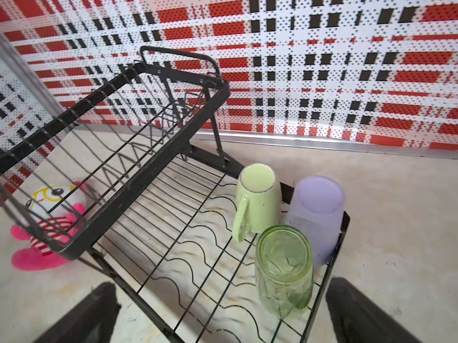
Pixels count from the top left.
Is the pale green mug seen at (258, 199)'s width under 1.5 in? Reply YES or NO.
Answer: NO.
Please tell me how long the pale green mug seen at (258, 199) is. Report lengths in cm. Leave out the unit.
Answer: 11.9
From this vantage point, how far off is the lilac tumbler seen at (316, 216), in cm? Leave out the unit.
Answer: 27.3
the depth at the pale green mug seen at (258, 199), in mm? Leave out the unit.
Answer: 340
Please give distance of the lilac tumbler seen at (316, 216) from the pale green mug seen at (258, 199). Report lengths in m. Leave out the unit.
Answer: 0.092
